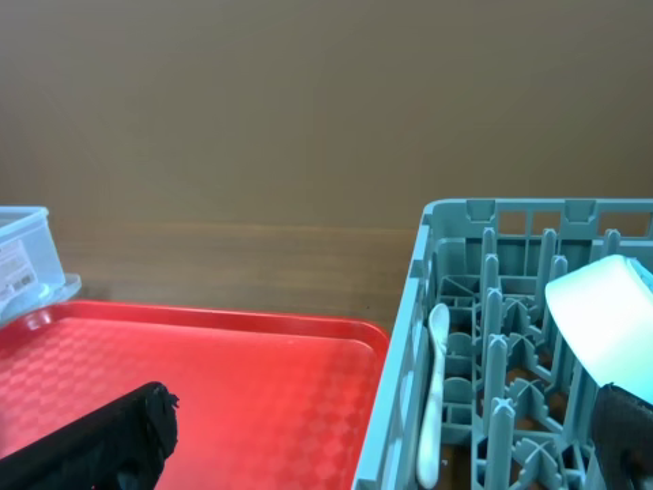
Operator: Advance the TCP 9.7 cm along its approach direction: would it remain short of the red tray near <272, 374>?
Robot: yes
Operator: L/R offset to the white spoon near <438, 317> from the tips (centimeters)?
Robot: 4.6 cm to the right
Operator: how far left or right do the fingers have to go to be in line with the red tray
Report lengths in centimeters.
Robot: 9.7 cm to the left
Operator: By how much should the gripper move forward to bring its tips level with the white spoon near <438, 317> (centimeters)?
Robot: around 24.0 cm
